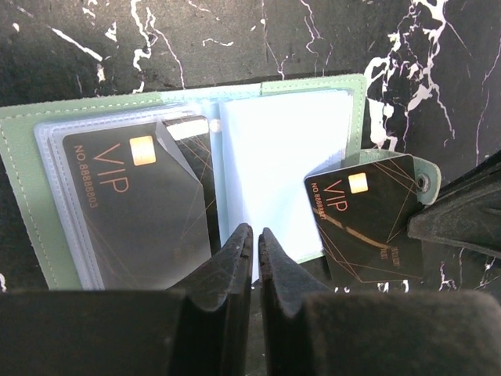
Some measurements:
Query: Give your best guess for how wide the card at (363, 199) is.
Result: It's about 48 mm across.
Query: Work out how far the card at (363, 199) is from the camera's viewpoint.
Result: That's 177 mm.
